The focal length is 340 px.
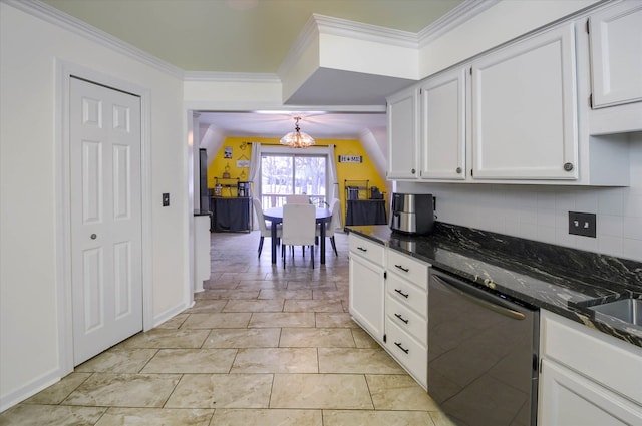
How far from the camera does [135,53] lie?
102 inches

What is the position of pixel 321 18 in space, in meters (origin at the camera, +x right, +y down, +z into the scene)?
(0.00, -1.18, 2.05)

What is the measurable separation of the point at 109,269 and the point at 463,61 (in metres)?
2.75

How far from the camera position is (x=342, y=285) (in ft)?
13.2

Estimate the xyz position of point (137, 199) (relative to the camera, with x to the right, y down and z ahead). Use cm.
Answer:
(-145, -10, 267)

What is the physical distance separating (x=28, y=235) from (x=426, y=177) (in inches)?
97.1

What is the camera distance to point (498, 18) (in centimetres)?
173

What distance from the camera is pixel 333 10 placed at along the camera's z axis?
197 centimetres

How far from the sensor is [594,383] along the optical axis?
3.33ft

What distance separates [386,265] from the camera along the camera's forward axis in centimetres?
226

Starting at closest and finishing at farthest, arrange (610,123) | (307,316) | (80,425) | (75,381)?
(610,123)
(80,425)
(75,381)
(307,316)

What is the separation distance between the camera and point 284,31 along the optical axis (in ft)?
7.43

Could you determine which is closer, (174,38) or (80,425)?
(80,425)

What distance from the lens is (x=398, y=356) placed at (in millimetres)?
2133

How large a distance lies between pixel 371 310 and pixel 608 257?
4.75 feet

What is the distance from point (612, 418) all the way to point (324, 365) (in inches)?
61.9

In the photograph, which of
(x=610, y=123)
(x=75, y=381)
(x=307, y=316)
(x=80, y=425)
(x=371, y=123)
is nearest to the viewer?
(x=610, y=123)

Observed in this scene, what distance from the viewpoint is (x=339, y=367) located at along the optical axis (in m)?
2.22

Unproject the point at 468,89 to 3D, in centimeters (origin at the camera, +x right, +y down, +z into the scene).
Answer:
(85, -71, 193)

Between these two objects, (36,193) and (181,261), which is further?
(181,261)

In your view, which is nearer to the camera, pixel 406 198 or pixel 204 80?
pixel 406 198

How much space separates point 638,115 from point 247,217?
757 centimetres

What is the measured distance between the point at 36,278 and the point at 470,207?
274 cm
